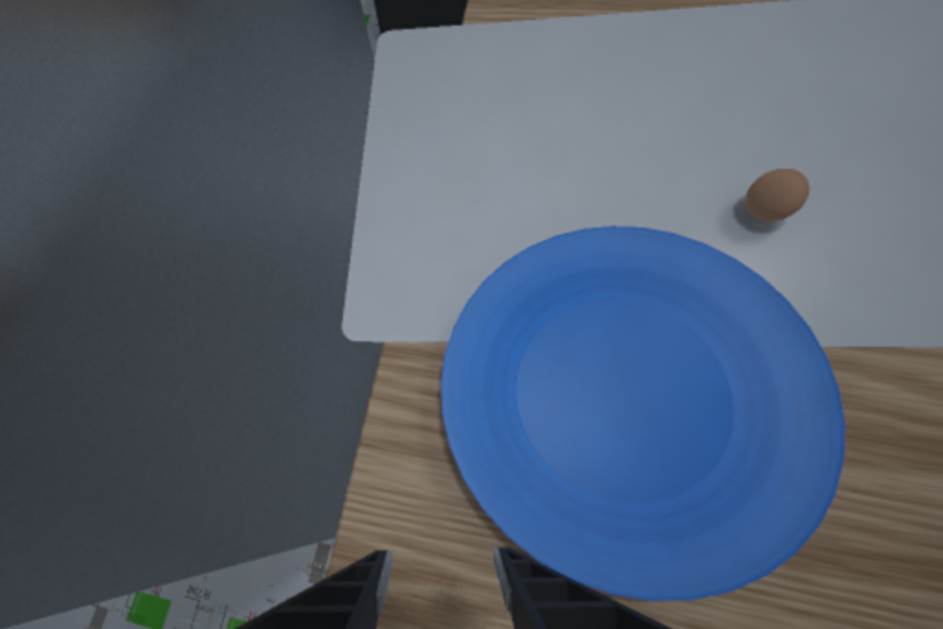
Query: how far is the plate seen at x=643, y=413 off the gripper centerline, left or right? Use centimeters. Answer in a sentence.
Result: The lateral move that lines the hand up with the plate seen at x=643, y=413 is 15.0 centimeters right.
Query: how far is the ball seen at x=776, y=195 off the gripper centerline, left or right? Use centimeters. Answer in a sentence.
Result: The lateral move that lines the hand up with the ball seen at x=776, y=195 is 25.8 centimeters right.
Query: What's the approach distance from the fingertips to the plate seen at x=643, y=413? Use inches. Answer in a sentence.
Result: The plate seen at x=643, y=413 lies ahead of the gripper tips, along the gripper axis, by 6.6 inches.
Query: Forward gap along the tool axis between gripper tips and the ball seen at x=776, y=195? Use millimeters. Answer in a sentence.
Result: Depth-wise, along the approach, the ball seen at x=776, y=195 lies in front of the fingers by 184 millimeters.
